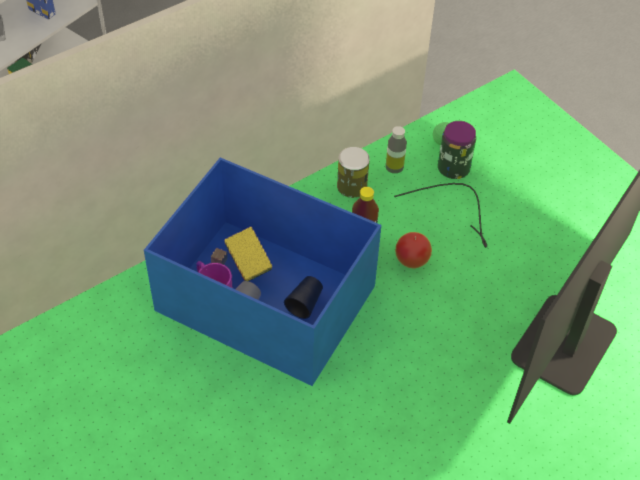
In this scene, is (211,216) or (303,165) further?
(303,165)

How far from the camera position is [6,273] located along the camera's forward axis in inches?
105.65

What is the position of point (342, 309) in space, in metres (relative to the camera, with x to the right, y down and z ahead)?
(0.047, 0.146, 2.174)

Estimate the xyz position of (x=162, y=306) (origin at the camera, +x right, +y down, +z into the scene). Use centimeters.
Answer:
(-34.5, 14.6, 227.7)

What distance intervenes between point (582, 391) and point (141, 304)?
0.980 metres

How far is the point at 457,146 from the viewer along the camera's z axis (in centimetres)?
248.5

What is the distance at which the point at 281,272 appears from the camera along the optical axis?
2.381 m

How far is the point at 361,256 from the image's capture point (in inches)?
84.38

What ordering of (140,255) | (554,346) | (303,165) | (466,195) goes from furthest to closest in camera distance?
(303,165) → (140,255) → (466,195) → (554,346)

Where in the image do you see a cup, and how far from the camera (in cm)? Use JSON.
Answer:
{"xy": [304, 297], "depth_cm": 226.1}

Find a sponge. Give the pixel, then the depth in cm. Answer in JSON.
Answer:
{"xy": [248, 254], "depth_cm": 229.7}

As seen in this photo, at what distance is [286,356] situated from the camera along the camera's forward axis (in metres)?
2.162

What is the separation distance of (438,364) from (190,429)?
21.52 inches

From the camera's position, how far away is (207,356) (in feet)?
7.349

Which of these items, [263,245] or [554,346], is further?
[263,245]

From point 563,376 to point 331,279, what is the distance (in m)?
0.555

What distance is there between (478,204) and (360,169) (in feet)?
1.012

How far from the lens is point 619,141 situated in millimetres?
3749

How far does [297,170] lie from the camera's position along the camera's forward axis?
10.396 ft
